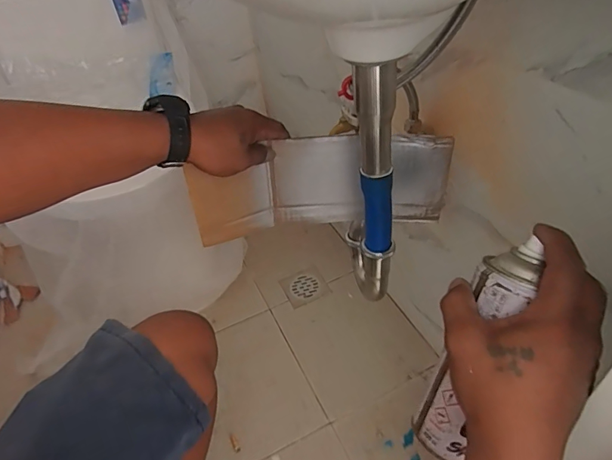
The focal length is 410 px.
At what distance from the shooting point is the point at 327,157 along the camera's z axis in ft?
1.646

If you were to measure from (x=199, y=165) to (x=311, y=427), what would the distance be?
0.556 meters

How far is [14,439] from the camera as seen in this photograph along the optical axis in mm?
409

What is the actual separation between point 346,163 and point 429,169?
0.337 feet

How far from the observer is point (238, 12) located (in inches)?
43.69

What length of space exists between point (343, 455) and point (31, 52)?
1018 mm

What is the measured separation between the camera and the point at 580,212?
411mm

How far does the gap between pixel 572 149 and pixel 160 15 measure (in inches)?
34.82

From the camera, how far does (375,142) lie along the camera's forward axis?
0.404 metres

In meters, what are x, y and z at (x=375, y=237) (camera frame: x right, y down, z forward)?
(0.084, 0.009, 0.493)

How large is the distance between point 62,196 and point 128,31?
28.12 inches

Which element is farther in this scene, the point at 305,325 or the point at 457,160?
the point at 305,325

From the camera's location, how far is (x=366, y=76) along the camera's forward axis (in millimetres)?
359

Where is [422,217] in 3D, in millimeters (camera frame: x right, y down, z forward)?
(157, -17, 552)

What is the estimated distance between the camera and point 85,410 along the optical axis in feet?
1.436

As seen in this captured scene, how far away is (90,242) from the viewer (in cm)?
74.3

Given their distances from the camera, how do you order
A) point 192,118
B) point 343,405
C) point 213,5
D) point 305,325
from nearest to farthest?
point 192,118
point 343,405
point 305,325
point 213,5

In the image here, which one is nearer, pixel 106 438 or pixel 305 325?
pixel 106 438

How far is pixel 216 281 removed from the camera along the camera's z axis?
0.923m

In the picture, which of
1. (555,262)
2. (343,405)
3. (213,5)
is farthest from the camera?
(213,5)

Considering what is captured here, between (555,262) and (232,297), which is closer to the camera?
(555,262)

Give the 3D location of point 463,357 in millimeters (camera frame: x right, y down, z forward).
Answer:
(105, 85, 272)

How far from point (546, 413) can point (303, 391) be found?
62.3 cm
